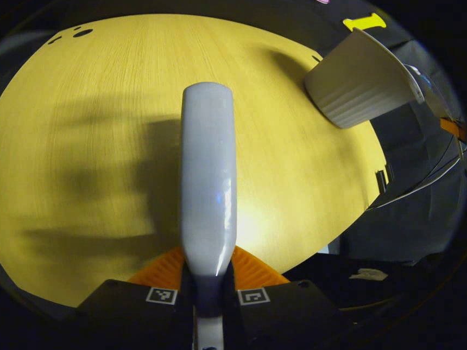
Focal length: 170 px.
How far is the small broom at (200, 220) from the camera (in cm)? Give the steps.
Physical size ~ 3.3 cm
Endpoints: (180, 220), (237, 220)
Size in pixels = 237 - 180 = 57 px
Depth = focal length * physical size / size in pixels = 170 * 3.3 / 57 = 9.8 cm
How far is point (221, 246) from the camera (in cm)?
9.1
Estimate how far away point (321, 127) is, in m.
0.294
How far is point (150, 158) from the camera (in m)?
0.178
